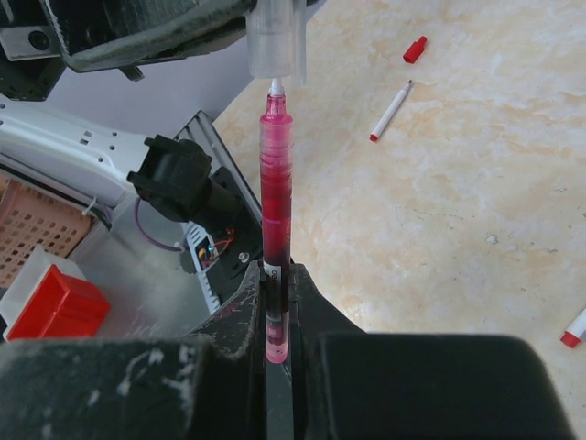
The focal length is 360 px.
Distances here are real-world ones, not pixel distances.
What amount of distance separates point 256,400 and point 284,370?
0.299 metres

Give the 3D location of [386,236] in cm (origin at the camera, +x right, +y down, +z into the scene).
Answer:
(9.6, 1.4, 36.6)

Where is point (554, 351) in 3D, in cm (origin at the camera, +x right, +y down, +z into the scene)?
(18.4, 9.0, 25.0)

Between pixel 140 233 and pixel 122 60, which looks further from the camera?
pixel 140 233

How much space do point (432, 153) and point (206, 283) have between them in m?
0.327

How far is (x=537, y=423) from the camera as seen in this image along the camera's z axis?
0.030m

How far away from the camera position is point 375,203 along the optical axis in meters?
0.390

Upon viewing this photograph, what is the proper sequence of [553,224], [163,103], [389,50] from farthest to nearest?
[163,103], [389,50], [553,224]

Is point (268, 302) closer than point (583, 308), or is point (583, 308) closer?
point (268, 302)

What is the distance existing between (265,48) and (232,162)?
511mm

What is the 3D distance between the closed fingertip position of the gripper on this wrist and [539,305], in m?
0.226

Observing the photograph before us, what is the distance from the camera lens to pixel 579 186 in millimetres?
284

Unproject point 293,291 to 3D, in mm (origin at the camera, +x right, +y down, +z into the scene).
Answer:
(0, 22, 116)

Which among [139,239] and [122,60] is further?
[139,239]

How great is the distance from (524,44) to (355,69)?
8.13 inches

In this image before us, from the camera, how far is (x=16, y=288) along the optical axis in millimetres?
684

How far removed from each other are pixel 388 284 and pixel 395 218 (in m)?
0.070

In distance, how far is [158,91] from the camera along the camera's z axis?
66.8 cm

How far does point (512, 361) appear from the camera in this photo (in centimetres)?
3.3

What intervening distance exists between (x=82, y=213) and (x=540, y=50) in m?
0.781

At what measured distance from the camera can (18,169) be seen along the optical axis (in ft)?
2.083

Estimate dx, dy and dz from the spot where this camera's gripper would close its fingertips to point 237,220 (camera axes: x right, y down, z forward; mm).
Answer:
(-73, -24, 350)

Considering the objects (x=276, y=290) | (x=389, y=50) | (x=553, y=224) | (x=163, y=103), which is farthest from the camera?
(x=163, y=103)

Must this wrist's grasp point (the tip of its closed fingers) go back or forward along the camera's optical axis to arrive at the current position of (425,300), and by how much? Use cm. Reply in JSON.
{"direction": "forward", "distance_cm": 16.8}

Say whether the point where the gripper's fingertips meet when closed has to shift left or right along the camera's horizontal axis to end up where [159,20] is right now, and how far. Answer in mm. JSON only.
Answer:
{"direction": "left", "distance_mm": 32}

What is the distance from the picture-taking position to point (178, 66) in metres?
0.652

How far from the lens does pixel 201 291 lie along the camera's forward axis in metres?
0.488
